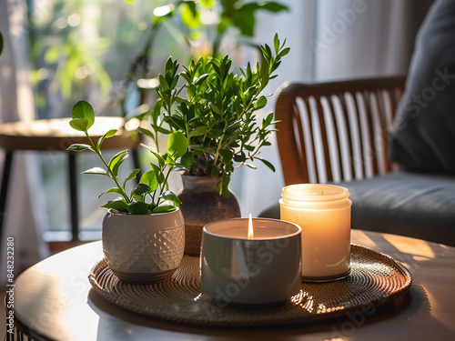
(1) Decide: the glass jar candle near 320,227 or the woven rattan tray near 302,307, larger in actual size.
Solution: the woven rattan tray
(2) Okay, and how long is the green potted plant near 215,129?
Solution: 21.8 cm
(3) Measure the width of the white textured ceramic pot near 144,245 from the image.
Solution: 8.4 cm
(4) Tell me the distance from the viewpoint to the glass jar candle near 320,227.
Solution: 93.8 cm
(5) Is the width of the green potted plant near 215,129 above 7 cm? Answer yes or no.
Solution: yes
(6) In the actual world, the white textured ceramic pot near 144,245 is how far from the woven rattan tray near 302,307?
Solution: 17.6 cm
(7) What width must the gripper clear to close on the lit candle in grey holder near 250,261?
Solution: 9.5 cm
